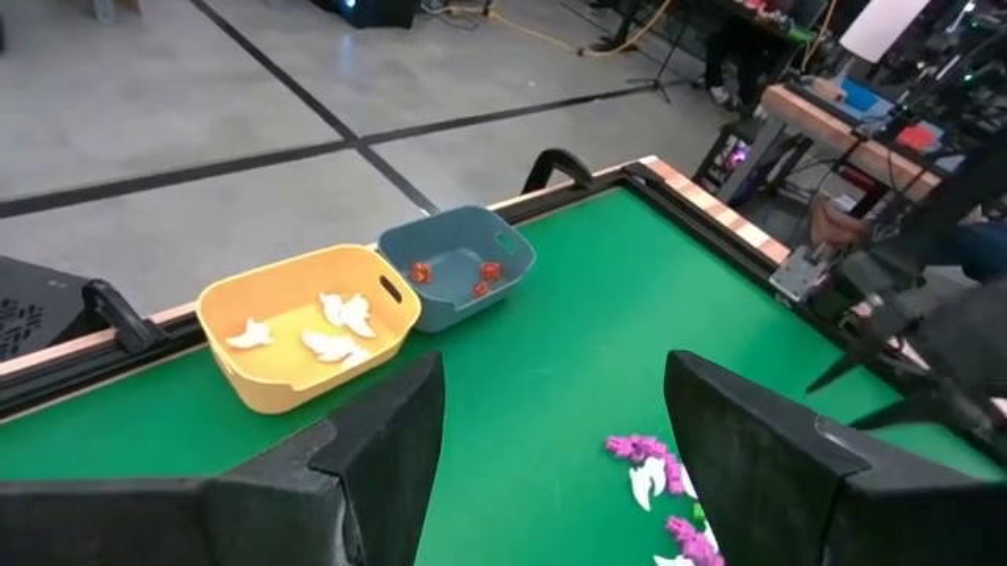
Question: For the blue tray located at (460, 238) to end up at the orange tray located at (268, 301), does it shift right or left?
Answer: left

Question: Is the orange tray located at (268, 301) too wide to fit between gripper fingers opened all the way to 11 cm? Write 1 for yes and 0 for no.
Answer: 1

